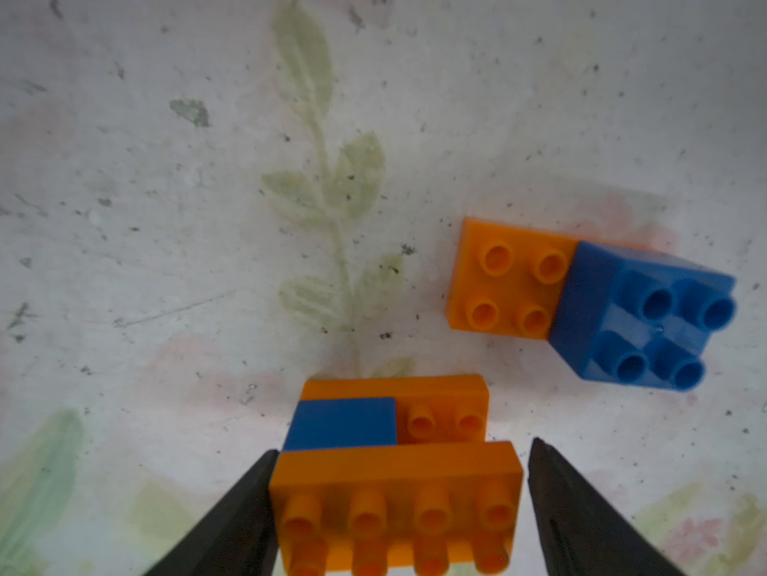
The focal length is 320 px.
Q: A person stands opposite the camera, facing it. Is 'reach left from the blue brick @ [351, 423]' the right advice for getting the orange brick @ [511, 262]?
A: yes
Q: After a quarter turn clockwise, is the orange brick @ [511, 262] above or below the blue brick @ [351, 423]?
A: below
